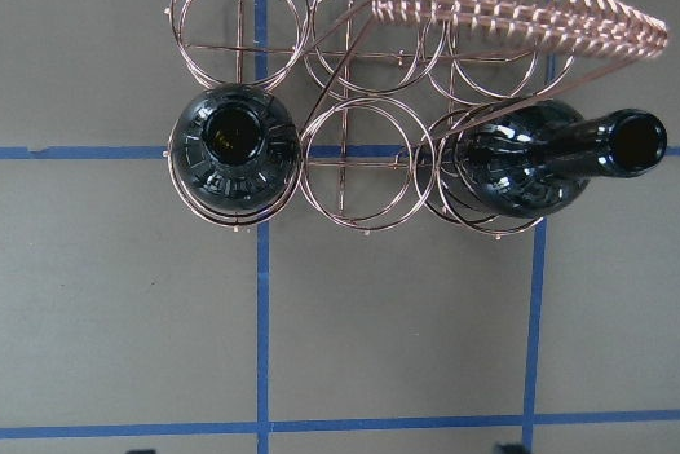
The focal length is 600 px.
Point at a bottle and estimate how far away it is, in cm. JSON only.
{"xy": [235, 145], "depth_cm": 24.0}
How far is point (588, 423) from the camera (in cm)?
54.3
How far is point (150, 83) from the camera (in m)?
0.482
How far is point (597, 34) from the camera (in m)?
0.178
